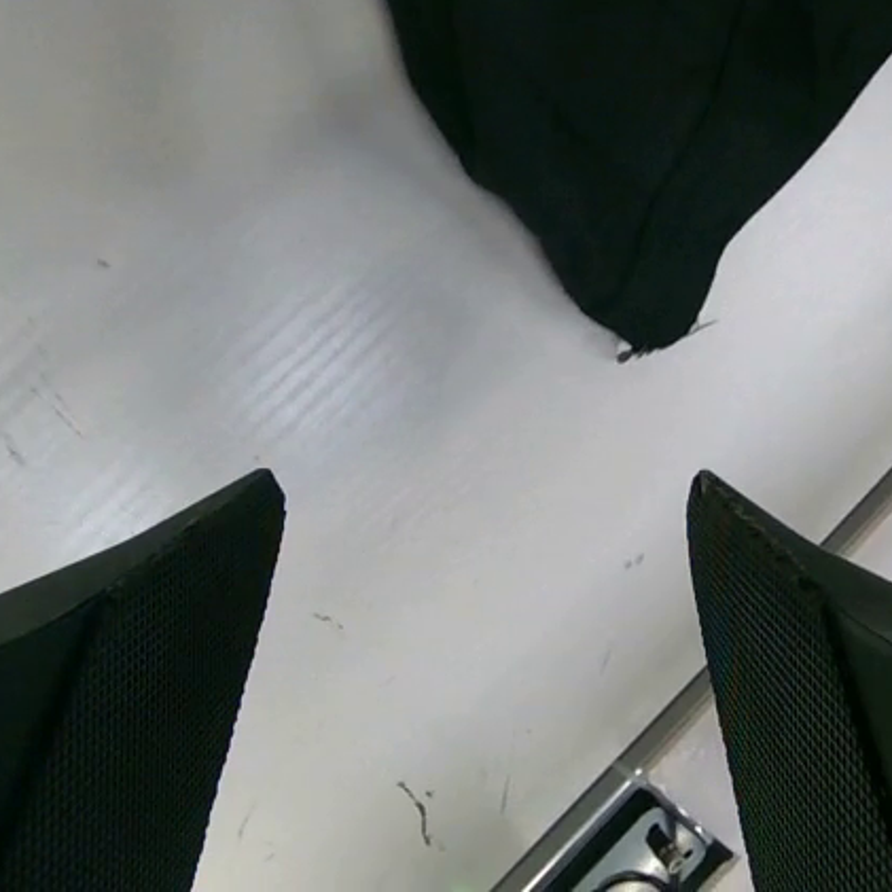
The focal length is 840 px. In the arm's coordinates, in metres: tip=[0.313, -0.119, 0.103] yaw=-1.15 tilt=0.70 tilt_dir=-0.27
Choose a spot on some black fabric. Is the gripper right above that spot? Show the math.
Black fabric: pixel (632, 49)
Going straight down, the gripper lands at: (329, 343)
Error right in the picture ≈ 0.086 m
Error up in the picture ≈ 0.075 m
Picture right, in the arm's axes = (cos(yaw), sin(yaw)) = (cos(-1.15), sin(-1.15)) = (0.408, -0.913)
Picture up, in the arm's axes = (-sin(yaw), cos(yaw)) = (0.913, 0.408)
Move = error right · picture right + error up · picture up = 0.086 · (0.408, -0.913) + 0.075 · (0.913, 0.408) = (0.104, -0.048) m
New position = tip + move = (0.313, -0.119) + (0.104, -0.048) = (0.417, -0.167) m
Distance to move = √(0.104² + (-0.048)²) = 0.115 m
Lined up (within 0.02 m)? 0.115 ≥ 0.02, so no
